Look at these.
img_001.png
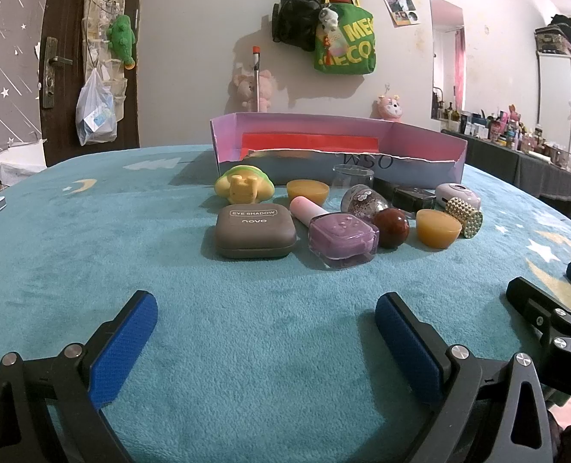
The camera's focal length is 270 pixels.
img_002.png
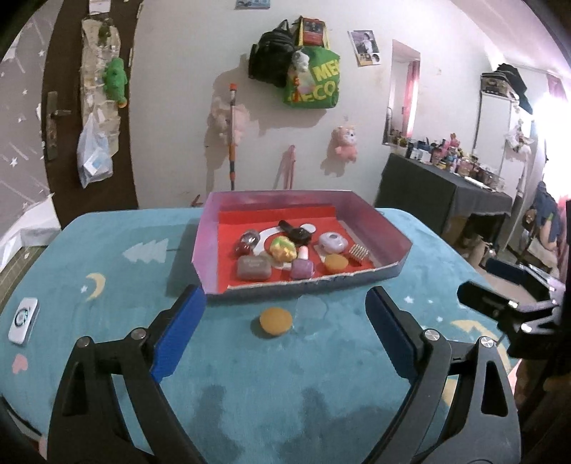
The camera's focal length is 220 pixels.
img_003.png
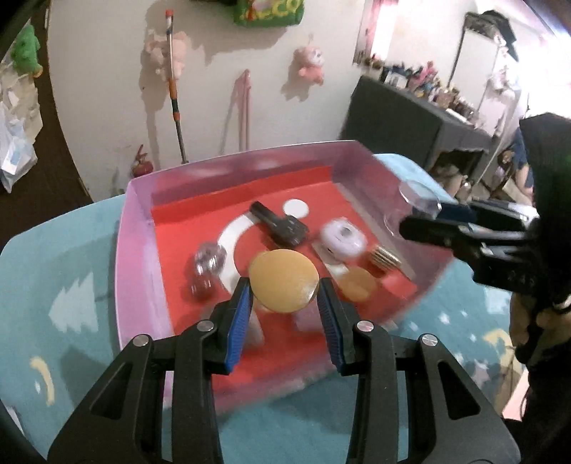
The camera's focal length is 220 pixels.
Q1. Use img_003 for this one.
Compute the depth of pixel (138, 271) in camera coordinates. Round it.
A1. 0.17 meters

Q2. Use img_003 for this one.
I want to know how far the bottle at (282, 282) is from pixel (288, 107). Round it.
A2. 1.32 meters

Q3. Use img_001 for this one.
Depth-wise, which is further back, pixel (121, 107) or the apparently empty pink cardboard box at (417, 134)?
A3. pixel (121, 107)

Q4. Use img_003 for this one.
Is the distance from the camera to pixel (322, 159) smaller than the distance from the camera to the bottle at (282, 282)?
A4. no

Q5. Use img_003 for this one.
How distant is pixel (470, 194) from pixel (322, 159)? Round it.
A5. 2.15 meters

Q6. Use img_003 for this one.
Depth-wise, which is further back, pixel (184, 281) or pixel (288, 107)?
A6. pixel (288, 107)

